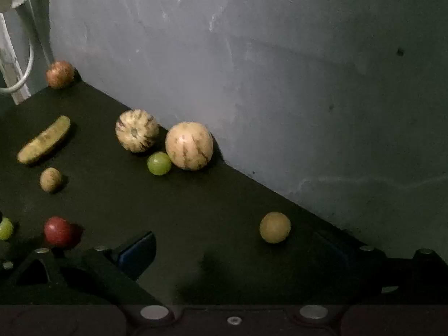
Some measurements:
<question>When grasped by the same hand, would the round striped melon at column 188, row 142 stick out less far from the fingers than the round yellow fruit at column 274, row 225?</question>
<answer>no</answer>
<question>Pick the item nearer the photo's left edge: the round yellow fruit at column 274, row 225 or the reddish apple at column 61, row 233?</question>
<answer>the reddish apple</answer>
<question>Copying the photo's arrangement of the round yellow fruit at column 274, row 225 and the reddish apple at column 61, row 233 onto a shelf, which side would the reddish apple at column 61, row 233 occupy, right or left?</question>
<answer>left</answer>
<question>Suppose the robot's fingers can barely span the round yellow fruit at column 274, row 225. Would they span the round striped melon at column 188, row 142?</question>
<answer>no</answer>
